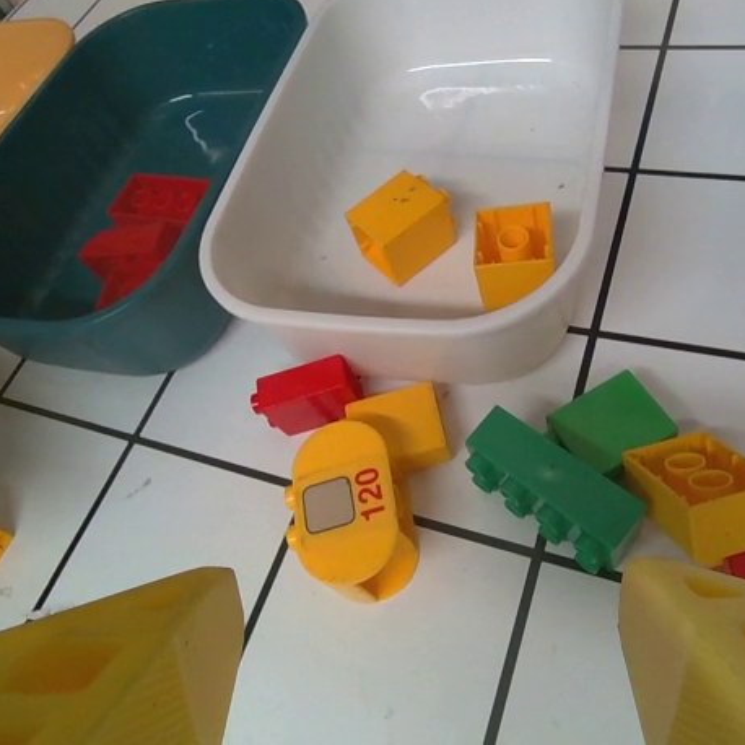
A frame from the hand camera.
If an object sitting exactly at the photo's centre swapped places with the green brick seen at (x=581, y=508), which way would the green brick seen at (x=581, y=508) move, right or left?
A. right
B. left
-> B. left
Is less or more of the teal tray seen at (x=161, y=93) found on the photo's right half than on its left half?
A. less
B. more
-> A. less
